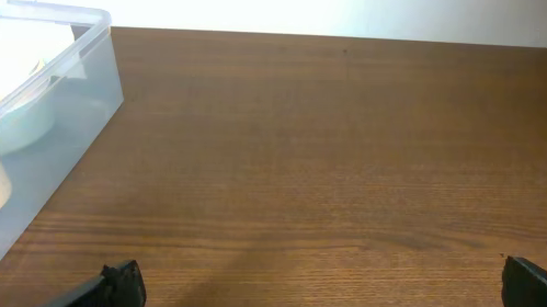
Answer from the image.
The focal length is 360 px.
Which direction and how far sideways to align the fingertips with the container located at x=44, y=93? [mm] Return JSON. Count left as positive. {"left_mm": 208}
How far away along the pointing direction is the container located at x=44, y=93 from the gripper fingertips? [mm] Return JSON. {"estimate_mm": 189}
